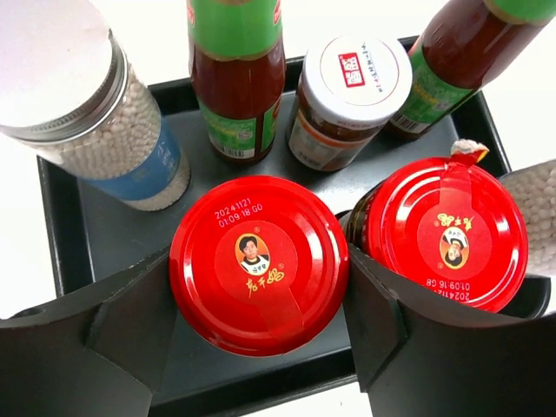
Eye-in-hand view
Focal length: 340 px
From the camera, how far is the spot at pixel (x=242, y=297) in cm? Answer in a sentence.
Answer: It's 11.8 centimeters away.
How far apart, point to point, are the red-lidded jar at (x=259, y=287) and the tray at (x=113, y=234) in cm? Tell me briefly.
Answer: Best guess: 17.6 centimeters.
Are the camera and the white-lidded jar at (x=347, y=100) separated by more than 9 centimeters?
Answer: yes
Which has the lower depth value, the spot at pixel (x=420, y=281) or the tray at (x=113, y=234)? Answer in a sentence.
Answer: The spot at pixel (x=420, y=281) is closer.
